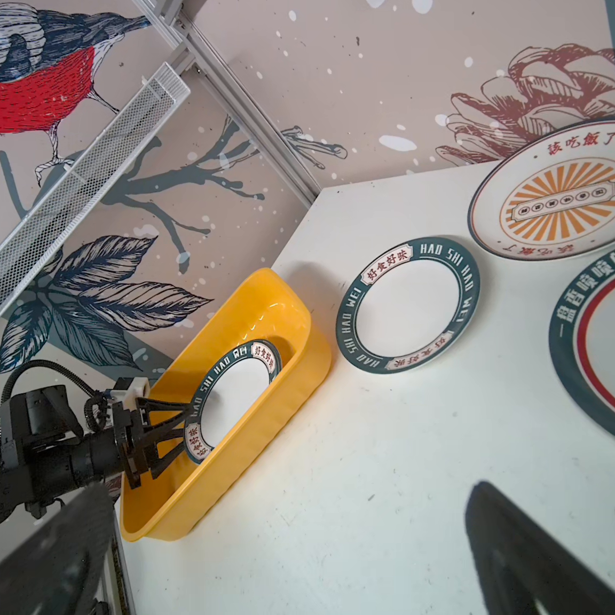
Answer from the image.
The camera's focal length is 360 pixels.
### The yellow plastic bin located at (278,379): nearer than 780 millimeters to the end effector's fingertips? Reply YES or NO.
YES

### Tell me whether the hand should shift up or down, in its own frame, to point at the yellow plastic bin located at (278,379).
down

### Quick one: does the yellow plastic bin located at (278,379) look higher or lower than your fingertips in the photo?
higher

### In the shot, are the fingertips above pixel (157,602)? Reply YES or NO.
YES

